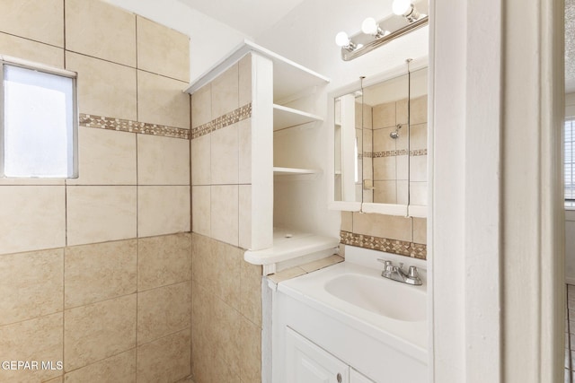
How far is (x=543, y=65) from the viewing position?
0.93ft

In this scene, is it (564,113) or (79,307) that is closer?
(564,113)

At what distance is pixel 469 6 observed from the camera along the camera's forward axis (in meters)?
0.33

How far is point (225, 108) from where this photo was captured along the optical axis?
1.32 m

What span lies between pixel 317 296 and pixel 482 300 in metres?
0.66

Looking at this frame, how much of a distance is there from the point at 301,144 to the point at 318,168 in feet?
0.71

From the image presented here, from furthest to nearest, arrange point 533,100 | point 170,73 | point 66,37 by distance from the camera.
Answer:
point 170,73 → point 66,37 → point 533,100

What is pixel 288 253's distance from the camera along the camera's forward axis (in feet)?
3.74

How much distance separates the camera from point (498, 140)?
0.30 m

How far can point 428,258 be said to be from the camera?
380 millimetres

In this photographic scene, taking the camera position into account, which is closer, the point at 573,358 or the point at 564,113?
the point at 564,113

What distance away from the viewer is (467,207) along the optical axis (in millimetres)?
334

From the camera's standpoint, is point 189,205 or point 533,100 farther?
point 189,205

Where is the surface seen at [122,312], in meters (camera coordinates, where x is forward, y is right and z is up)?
(1.41, -0.94, -0.69)

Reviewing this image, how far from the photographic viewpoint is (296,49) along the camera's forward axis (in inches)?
63.3

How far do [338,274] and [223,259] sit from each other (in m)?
0.61

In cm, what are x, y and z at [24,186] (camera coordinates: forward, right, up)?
(116, -123, 3)

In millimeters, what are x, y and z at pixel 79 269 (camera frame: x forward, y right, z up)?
(1285, -1082, -407)

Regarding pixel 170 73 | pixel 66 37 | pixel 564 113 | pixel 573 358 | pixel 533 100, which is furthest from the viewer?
pixel 170 73

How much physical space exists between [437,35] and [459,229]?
0.93ft

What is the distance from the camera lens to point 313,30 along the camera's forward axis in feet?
4.92

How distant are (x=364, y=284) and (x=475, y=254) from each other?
88 cm

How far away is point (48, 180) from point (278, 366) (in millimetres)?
1399
